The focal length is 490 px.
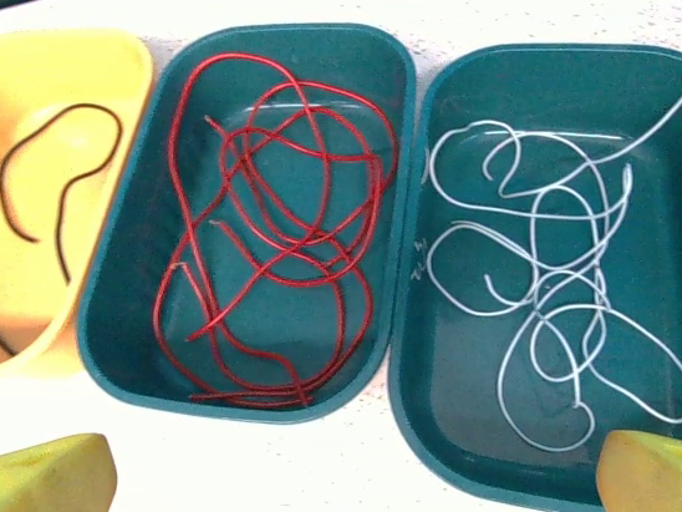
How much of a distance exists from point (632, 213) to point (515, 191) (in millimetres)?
70

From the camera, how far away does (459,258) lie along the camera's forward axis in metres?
0.299

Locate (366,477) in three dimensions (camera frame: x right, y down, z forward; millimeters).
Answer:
(14, 121, 259)

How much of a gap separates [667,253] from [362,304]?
7.07 inches

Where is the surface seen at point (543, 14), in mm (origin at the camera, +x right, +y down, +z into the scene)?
(156, -186, 379)

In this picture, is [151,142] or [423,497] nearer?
[423,497]

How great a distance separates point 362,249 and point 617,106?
0.180 meters

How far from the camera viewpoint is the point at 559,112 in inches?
12.28

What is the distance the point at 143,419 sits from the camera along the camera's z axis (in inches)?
11.47

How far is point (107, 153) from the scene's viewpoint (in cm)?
38.0

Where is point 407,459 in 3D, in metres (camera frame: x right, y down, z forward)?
(0.036, 0.111, 0.260)

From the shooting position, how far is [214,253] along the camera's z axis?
327 millimetres

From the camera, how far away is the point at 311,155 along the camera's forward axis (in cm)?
34.9

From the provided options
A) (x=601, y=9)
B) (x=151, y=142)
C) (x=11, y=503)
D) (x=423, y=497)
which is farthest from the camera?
(x=601, y=9)

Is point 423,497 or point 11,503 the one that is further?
point 423,497

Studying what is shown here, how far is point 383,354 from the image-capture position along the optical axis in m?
0.219

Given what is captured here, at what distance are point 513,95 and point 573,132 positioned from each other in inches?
1.96

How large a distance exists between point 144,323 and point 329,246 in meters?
0.123

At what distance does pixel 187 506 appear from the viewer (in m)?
0.267

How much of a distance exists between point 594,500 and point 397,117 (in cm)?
24.7

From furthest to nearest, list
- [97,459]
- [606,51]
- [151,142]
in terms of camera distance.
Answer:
[151,142]
[606,51]
[97,459]

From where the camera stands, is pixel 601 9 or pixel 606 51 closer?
pixel 606 51

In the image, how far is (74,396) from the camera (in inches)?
11.98
